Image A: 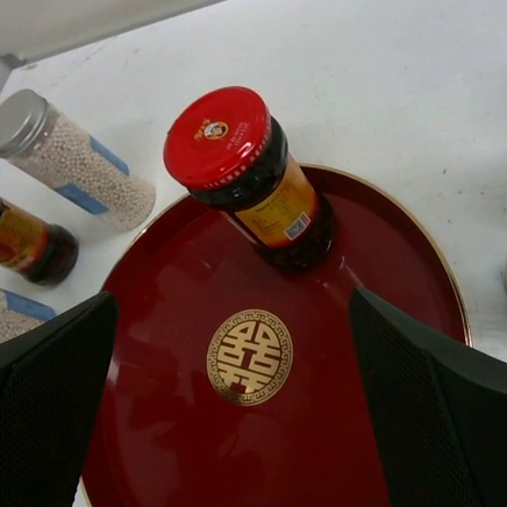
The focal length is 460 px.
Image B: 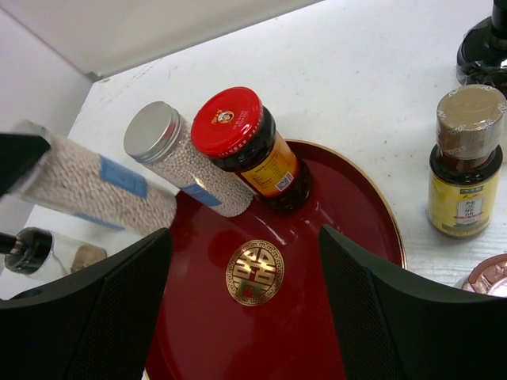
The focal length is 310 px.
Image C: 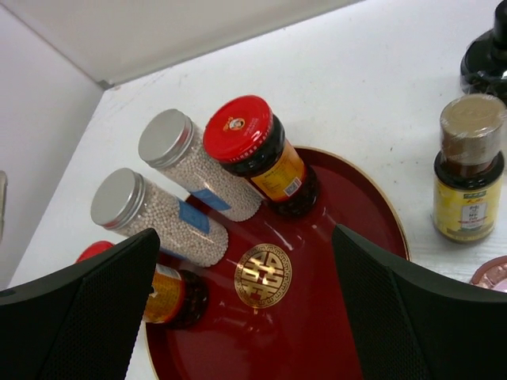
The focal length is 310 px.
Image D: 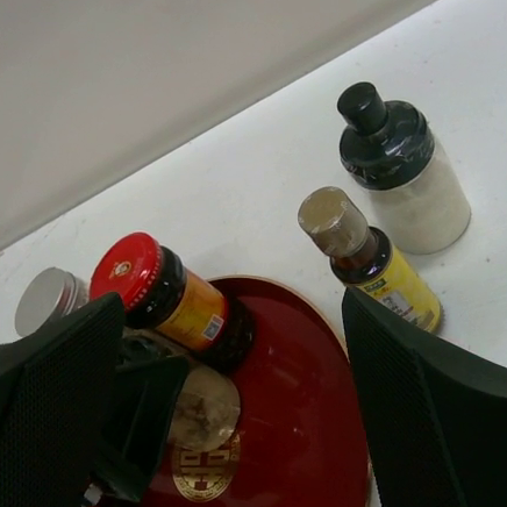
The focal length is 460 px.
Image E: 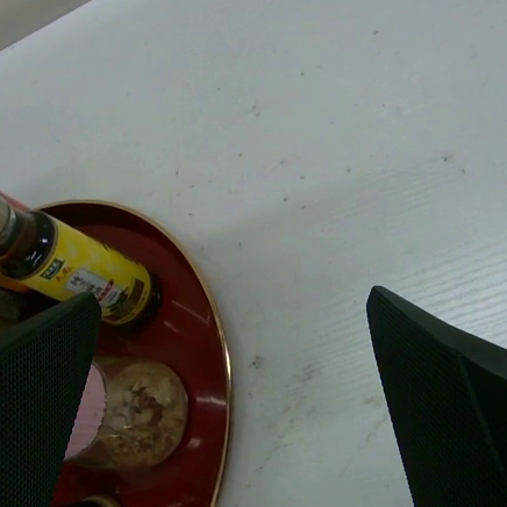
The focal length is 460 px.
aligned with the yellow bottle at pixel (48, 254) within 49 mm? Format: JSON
{"answer": false}

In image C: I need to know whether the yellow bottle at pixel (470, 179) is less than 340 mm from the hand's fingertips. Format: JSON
{"answer": true}

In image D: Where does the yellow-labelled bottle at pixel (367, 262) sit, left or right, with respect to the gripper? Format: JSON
{"answer": "right"}

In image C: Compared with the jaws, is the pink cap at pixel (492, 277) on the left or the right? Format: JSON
{"answer": "right"}

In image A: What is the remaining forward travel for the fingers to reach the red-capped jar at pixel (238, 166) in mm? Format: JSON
{"answer_mm": 101}

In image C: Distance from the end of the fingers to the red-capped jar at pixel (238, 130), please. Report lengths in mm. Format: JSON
{"answer_mm": 130}

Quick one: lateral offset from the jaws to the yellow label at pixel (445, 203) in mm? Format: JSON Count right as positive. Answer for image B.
{"right_mm": 135}

